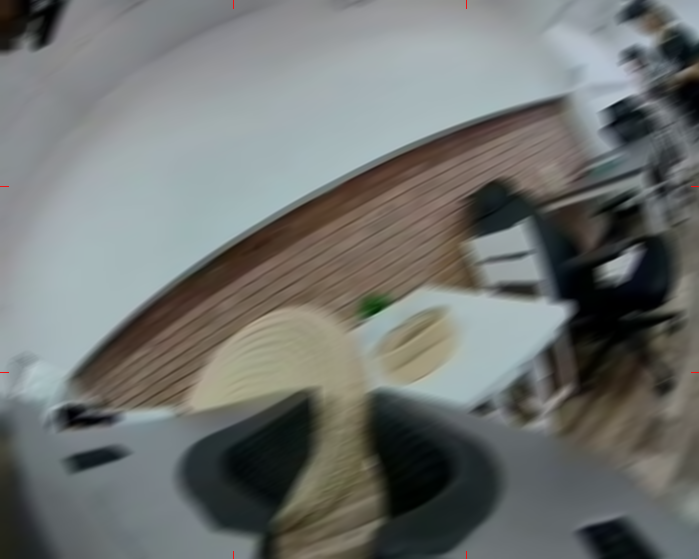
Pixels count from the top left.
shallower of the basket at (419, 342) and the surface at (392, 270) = the basket at (419, 342)
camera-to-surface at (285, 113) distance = 98 cm
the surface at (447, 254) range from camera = 120 cm
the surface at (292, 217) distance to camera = 112 cm
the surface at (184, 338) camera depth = 105 cm
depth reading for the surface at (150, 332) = 103 cm
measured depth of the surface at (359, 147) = 103 cm
